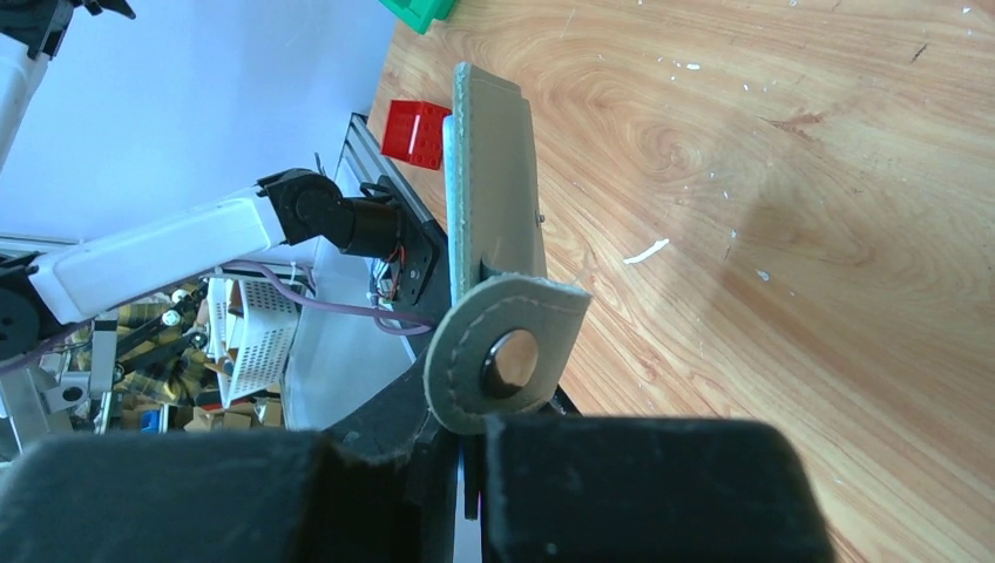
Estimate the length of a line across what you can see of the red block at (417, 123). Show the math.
Real size: about 6.1 cm
Opposite edges: (409, 162), (422, 102)
Size in the image = sqrt((422 - 409)^2 + (162 - 102)^2) = 61 px
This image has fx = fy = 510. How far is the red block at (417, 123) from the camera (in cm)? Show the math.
Distance from the camera = focal length * real size / size in the image = 510 * 6.1 / 61 = 51.0 cm
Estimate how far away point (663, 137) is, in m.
0.29
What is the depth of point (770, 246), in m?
0.23
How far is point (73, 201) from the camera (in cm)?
69.2
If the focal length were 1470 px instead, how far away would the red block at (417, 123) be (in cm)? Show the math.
Distance from the camera = focal length * real size / size in the image = 1470 * 6.1 / 61 = 147.0 cm
